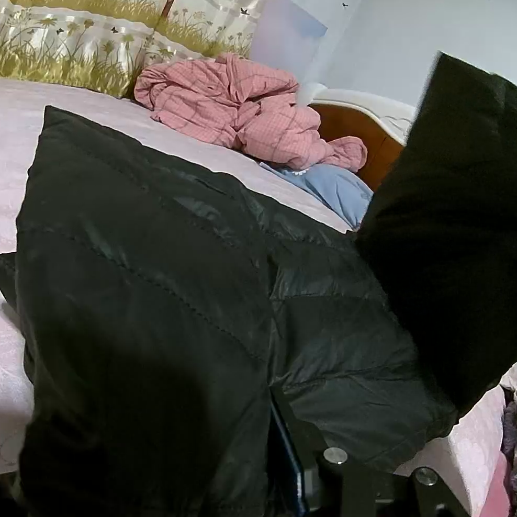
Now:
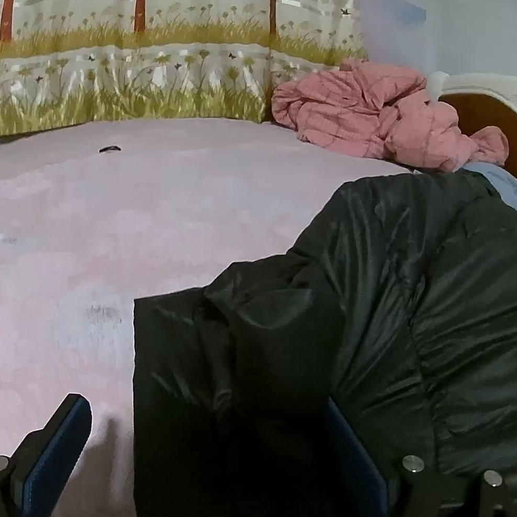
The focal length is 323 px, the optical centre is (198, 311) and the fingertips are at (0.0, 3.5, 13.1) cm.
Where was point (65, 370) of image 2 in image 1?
out of view
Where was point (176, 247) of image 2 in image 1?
out of view
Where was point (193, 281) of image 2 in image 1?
[5, 225]
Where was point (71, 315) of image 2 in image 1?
out of view
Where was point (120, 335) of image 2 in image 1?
out of view
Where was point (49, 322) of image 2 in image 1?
out of view
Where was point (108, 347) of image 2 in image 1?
out of view
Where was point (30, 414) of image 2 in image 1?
out of view
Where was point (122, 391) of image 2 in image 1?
out of view
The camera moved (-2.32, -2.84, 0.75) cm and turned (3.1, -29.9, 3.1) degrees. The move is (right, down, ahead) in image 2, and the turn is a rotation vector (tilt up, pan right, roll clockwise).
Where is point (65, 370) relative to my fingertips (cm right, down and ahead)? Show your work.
Same point in image 1: out of view, so can't triangulate
Depth ≈ 18.4 cm
Right of the camera ≈ -8.2 cm
Down from the camera ≈ 3.6 cm
From the fingertips = (right, down, depth) − fingertips = (-8.2, 3.6, 18.4) − (0.0, 3.5, 13.1) = (-8.2, 0.1, 5.3) cm
Would closing now pinch that exact spot? no
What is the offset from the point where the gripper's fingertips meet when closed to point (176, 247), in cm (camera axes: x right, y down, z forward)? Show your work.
Same point in image 1: out of view, so can't triangulate
Depth ≈ 30.5 cm
Right of the camera = (x − centre x) × depth ÷ focal length = (176 − 198) × 30.5 ÷ 323 = -2.1 cm
Down from the camera = (y − centre y) × depth ÷ focal length = (247 − 311) × 30.5 ÷ 323 = -6.0 cm
From the fingertips = (right, down, depth) − fingertips = (-2.1, -6.0, 30.5) − (0.0, 3.5, 13.1) = (-2.1, -9.5, 17.4) cm
Would closing now pinch that exact spot? no
